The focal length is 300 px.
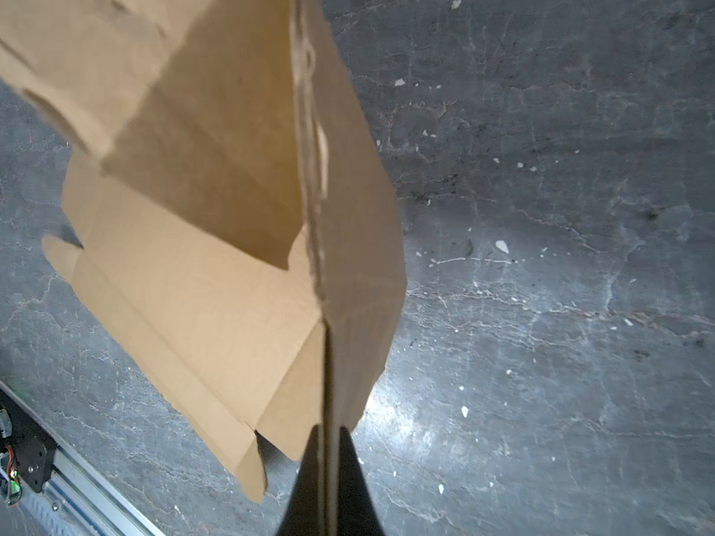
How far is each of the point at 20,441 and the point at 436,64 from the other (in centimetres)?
61.4

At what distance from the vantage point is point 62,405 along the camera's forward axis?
33.8 cm

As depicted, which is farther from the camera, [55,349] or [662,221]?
[55,349]

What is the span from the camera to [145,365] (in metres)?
0.287

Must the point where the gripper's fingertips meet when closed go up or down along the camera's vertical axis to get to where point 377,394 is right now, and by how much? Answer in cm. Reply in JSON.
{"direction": "down", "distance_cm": 3.7}

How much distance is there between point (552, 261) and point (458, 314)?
62 mm

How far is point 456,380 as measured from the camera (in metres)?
0.209

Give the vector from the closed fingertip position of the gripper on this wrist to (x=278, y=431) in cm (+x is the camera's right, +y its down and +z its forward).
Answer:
(-5.6, 7.4, 14.7)

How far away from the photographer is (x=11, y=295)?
1.172ft

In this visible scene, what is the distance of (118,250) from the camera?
0.274m

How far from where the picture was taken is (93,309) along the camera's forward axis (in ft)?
1.012

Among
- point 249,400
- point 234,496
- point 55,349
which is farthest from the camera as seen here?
point 55,349

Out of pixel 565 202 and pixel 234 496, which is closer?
pixel 565 202

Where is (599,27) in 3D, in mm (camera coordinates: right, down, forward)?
(132, -124, 178)

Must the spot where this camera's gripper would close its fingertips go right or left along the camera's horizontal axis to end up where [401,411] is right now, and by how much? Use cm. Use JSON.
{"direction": "right", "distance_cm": 4.0}

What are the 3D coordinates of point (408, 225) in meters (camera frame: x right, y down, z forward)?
(0.034, -0.027, 0.212)

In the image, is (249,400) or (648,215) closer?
(648,215)

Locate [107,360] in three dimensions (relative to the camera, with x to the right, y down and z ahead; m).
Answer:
(-0.276, 0.095, 0.308)

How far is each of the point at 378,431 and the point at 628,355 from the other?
0.159 metres

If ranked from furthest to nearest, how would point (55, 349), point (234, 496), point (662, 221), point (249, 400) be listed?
1. point (55, 349)
2. point (234, 496)
3. point (249, 400)
4. point (662, 221)

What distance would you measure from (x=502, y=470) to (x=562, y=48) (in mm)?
243

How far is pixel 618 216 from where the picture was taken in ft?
0.594

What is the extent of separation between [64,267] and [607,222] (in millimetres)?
499

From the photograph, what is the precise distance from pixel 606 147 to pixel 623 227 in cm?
4.3

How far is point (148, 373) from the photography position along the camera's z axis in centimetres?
28.9

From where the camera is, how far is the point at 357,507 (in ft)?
0.202

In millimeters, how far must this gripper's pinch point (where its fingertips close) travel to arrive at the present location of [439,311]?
134
